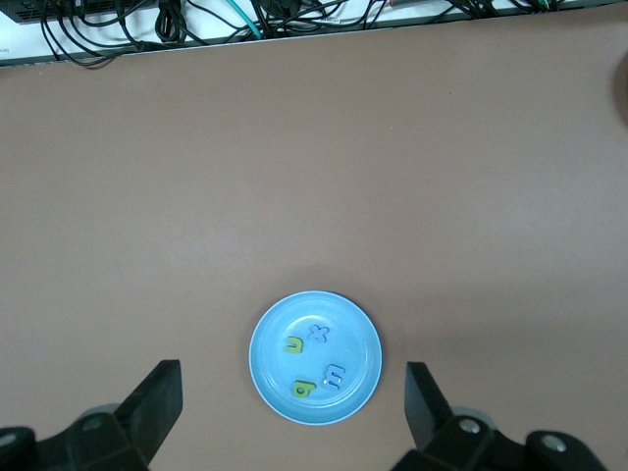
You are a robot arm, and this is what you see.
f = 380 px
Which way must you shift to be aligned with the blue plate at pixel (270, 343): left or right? left
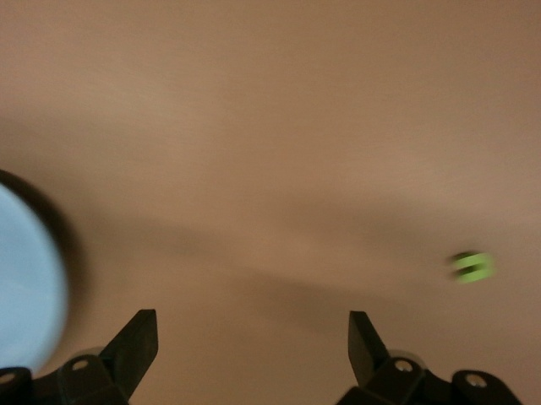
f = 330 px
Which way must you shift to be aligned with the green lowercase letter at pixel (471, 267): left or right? right
